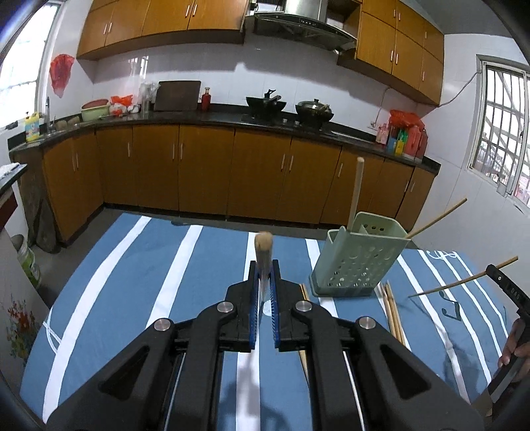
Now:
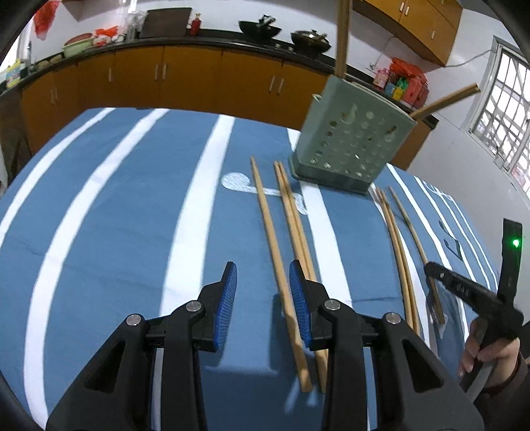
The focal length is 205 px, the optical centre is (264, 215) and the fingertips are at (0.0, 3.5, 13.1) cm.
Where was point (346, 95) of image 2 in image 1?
[353, 241]
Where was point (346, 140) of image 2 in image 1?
[353, 267]
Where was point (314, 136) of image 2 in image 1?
[329, 269]
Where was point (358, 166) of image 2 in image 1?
[364, 279]
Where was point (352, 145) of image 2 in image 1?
[358, 269]
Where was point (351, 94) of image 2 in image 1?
[356, 240]
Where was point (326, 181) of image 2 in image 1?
[339, 294]
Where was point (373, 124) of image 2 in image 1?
[374, 252]
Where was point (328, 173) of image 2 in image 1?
[340, 289]
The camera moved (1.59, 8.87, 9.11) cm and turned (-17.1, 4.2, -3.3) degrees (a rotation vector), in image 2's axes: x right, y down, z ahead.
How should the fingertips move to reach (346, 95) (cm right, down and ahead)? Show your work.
Same point in image 1: (353, 241)
Lens distortion: too large to triangulate
Depth by eye ≈ 17.5 cm
Right of the camera ≈ 8.5 cm
Down from the camera ≈ -12.5 cm
Offset = (right, down, depth) − fingertips = (8.5, -12.5, 17.5) − (0.0, 3.5, 13.1) = (8.5, -16.0, 4.4) cm
Between the fingers? no
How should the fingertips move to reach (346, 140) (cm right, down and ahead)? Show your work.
Same point in image 1: (353, 267)
Lens distortion: too large to triangulate
Depth by eye ≈ 22.2 cm
Right of the camera ≈ 9.9 cm
Down from the camera ≈ -9.1 cm
Offset = (right, down, depth) − fingertips = (9.9, -9.1, 22.2) − (0.0, 3.5, 13.1) = (9.9, -12.6, 9.1) cm
Between the fingers? no
